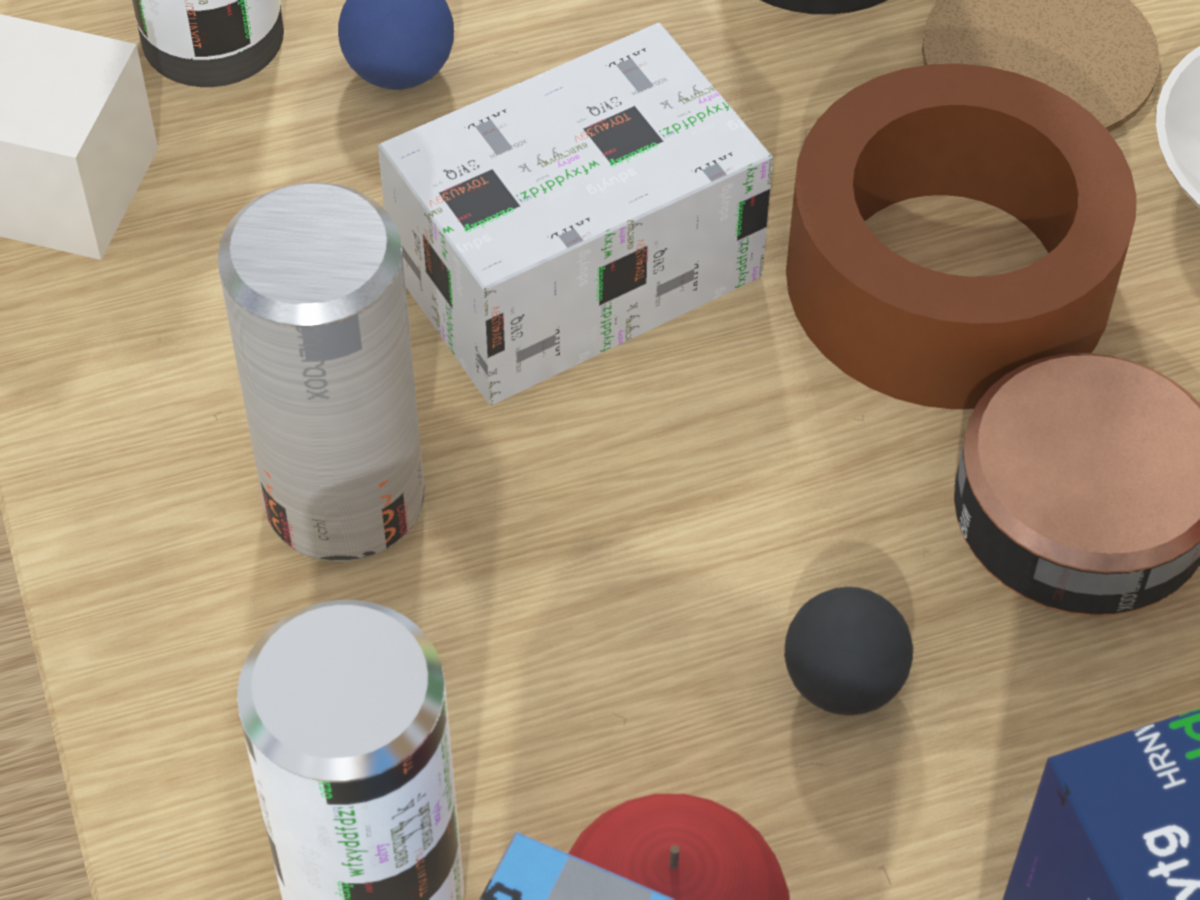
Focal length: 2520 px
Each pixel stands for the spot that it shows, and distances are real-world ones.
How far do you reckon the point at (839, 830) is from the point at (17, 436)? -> ~306 millimetres
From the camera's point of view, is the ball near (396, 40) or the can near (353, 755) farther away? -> the ball
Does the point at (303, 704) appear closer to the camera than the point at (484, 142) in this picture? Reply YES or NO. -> YES
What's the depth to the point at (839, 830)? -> ~769 millimetres
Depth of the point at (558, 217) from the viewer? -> ~822 millimetres
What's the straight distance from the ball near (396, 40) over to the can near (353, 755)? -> ~356 millimetres
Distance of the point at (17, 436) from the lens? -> ~851 millimetres
